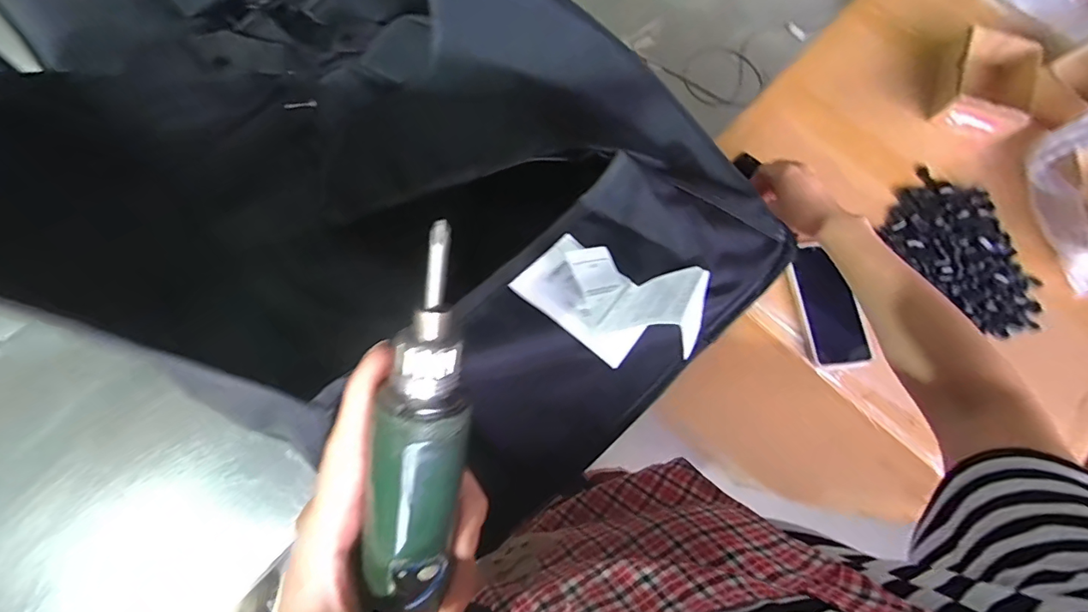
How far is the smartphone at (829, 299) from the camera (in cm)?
64.6
